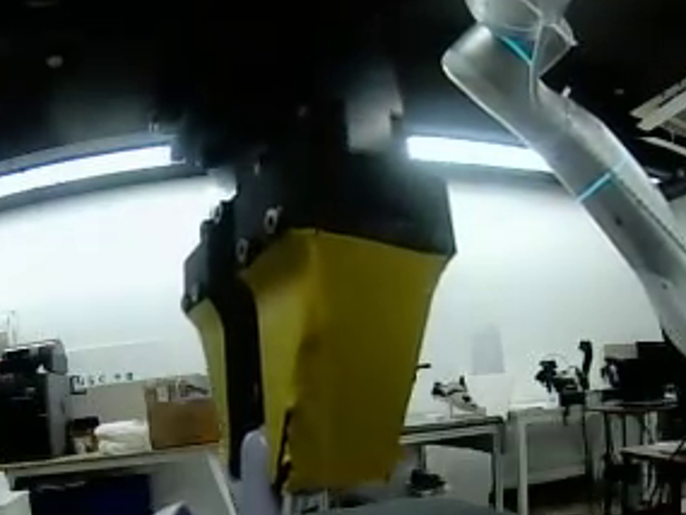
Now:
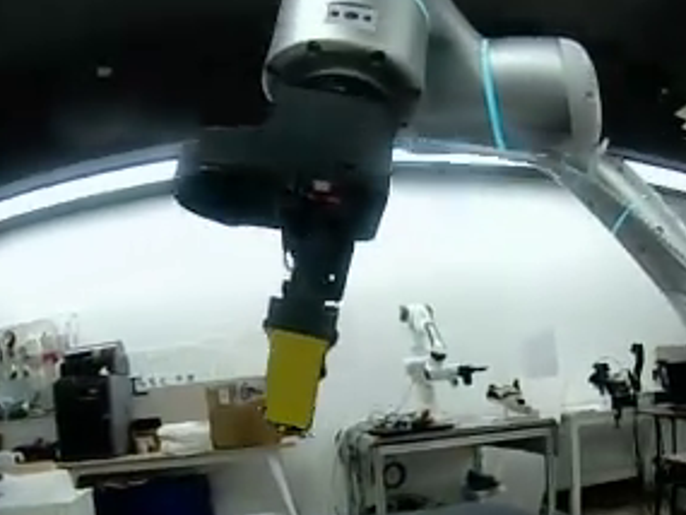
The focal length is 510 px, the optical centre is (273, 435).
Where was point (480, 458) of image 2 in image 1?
[424, 457]
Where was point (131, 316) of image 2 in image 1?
[69, 313]
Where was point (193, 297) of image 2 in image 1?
[133, 293]
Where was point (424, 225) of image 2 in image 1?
hidden
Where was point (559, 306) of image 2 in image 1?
[505, 305]
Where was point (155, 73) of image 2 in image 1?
[103, 65]
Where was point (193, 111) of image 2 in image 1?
[140, 105]
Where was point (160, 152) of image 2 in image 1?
[104, 145]
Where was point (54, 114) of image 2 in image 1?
[0, 105]
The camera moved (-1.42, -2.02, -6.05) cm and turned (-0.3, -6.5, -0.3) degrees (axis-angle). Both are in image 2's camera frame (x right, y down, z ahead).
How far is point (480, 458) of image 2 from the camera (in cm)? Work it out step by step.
Same point in image 1: (424, 457)
Lens distortion: too large to triangulate
Estimated depth ≈ 312.9 cm
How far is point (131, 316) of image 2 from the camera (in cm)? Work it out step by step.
Same point in image 1: (69, 313)
Lens distortion: too large to triangulate
Estimated depth ≈ 316.6 cm
